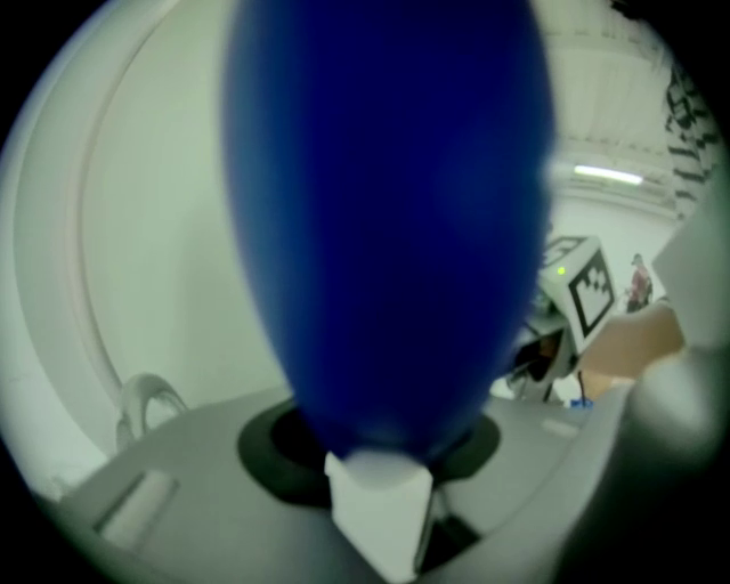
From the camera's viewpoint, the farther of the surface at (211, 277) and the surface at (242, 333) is the surface at (242, 333).
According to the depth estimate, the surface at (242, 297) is 320 mm from the camera.
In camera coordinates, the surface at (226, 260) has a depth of 287 mm.
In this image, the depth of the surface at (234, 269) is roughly 301 mm.
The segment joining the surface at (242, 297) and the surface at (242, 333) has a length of 84 mm.
